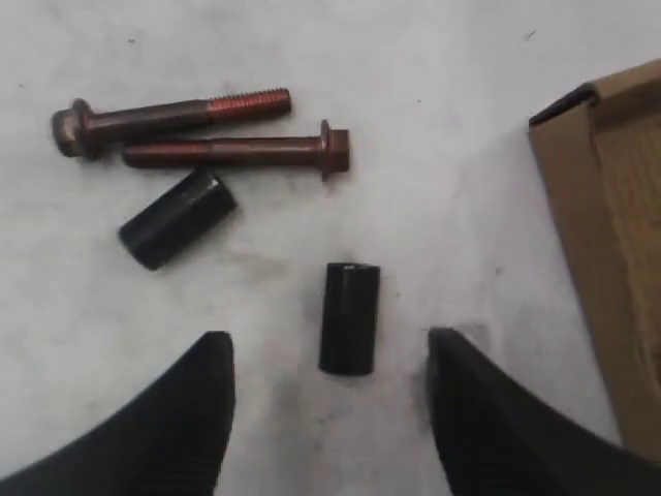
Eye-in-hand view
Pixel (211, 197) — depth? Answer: about 15.9cm
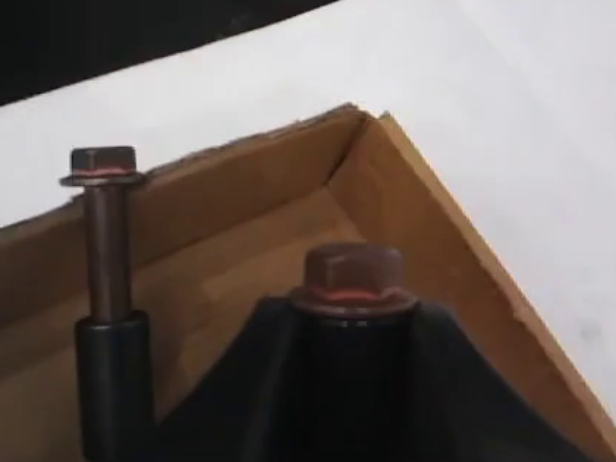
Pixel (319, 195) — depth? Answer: about 24.6cm
